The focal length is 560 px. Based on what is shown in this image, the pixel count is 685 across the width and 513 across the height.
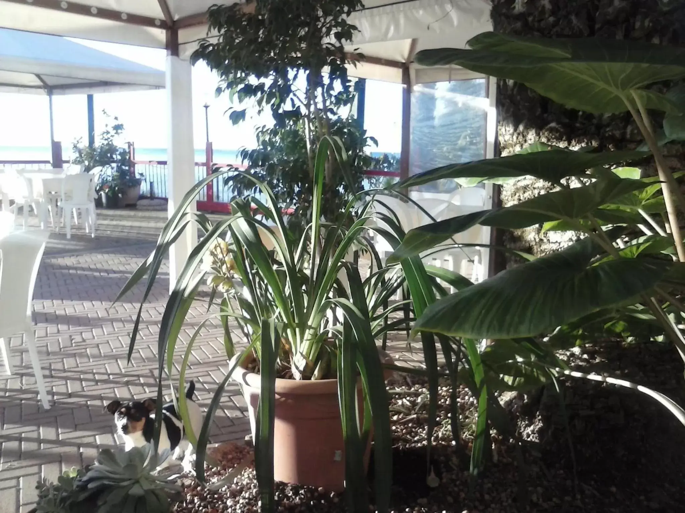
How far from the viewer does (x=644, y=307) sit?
1325mm

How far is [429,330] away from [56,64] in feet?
21.6

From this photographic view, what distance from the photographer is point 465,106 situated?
6.37 meters

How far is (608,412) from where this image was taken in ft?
4.70

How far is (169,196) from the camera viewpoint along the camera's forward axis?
3834mm

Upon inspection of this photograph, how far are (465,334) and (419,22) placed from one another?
9.89ft

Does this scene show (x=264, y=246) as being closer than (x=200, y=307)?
Yes

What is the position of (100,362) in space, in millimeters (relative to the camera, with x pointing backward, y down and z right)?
(-2789, 525, -1196)

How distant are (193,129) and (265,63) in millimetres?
1770

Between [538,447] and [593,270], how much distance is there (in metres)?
0.95

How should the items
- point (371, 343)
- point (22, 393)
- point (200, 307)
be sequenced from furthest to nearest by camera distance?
point (200, 307), point (22, 393), point (371, 343)

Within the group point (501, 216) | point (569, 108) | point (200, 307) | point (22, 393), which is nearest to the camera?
point (501, 216)

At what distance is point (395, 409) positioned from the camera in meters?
1.83

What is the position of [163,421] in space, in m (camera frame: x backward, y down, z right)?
(-1.51, 0.44, -0.48)

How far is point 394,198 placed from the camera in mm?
3779

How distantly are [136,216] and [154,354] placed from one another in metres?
6.39

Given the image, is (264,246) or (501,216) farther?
(264,246)

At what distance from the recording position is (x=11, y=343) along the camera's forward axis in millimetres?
3082

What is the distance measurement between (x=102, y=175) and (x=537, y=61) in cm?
1003

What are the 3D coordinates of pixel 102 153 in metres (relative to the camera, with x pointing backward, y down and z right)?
(-9.41, -1.72, -4.01)

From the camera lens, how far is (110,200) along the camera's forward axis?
9625 millimetres

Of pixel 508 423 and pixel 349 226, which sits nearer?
pixel 508 423

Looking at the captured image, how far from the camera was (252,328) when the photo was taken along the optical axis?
1.37m
